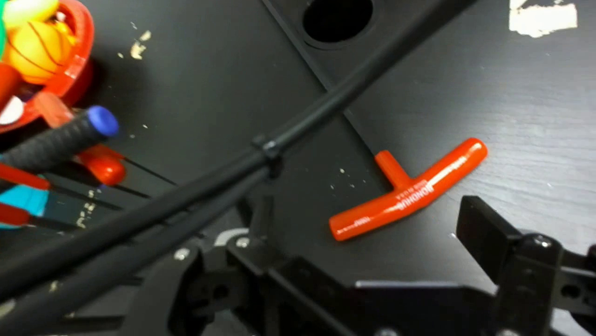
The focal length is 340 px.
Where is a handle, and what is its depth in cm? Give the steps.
Location: (402, 202)
Opposite edges: (334, 237), (486, 150)
Size in pixels = √((486 - 334)² + (237 - 150)²) = 175 px
True size ≈ 13.1 cm
Distance = focal length · true size / size in pixels = 340 · 13.1 / 175 = 25.5 cm
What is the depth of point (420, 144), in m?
0.28
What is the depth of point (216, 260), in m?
0.12
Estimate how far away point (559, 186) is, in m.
0.24
